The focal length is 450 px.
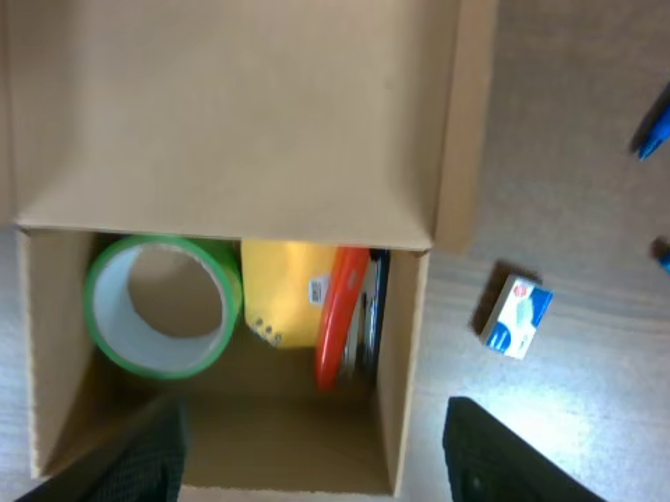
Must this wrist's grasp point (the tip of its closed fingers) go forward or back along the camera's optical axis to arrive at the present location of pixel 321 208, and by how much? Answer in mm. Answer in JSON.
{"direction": "forward", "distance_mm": 114}

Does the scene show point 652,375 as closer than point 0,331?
No

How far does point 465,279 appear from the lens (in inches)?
12.67

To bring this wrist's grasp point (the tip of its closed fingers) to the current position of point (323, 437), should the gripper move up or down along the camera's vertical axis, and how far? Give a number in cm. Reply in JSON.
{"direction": "down", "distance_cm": 8.2}

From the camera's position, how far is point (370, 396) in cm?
31.5

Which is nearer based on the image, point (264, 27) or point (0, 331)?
point (264, 27)

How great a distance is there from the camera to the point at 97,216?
0.203 meters

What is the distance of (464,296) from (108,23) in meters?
0.266

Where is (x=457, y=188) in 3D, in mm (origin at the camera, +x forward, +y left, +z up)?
(202, -54, 27)

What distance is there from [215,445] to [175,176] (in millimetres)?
163

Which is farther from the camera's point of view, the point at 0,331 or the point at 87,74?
the point at 0,331

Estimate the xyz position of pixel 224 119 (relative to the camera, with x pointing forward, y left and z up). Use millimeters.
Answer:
(199, 49, 59)

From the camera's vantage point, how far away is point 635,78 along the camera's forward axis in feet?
0.987

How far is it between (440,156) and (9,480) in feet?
1.287

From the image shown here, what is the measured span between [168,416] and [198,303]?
233 millimetres

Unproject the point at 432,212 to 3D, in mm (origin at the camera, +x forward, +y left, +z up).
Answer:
(210, -44, 18)

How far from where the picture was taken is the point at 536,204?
12.36 inches

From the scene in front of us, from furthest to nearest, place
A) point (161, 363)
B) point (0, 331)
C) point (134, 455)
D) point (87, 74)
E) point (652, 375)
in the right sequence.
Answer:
point (652, 375), point (0, 331), point (161, 363), point (87, 74), point (134, 455)

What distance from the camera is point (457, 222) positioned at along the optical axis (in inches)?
8.18

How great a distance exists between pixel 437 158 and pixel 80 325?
0.220 meters

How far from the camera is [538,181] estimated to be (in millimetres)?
311

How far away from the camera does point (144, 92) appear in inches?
7.66

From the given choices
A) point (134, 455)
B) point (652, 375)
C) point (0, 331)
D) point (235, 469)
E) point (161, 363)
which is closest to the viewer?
point (134, 455)

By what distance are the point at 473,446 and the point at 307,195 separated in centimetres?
14.5

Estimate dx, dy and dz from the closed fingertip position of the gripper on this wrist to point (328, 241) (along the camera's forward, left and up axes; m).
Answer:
(0.117, -0.001, 0.039)

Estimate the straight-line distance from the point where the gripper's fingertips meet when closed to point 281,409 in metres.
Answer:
0.233

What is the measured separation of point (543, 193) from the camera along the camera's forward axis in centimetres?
31.3
